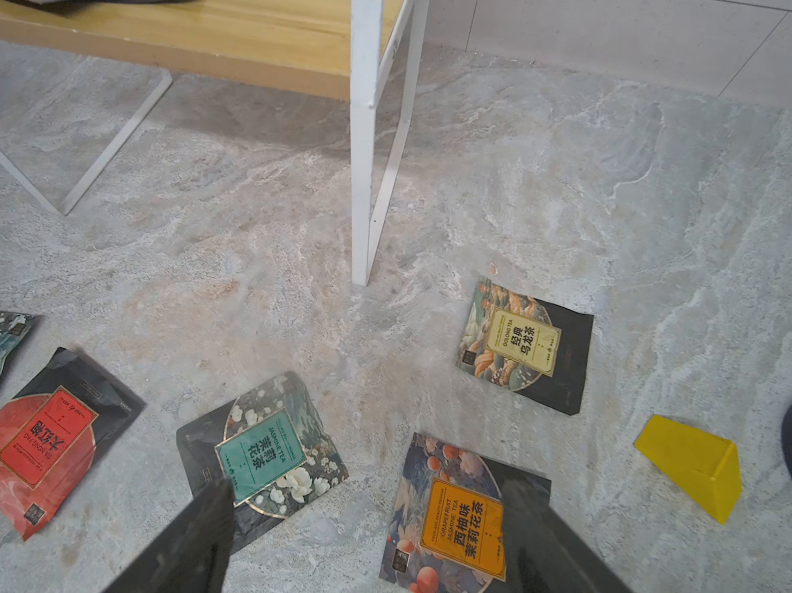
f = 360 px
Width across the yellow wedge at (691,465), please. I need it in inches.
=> Maybe 1.5 in.
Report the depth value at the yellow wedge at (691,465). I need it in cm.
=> It's 21.9 cm away.
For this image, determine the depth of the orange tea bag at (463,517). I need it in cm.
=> Estimated at 22.1 cm.
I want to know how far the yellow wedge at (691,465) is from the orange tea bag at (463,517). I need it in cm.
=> Somewhere around 14.1 cm.
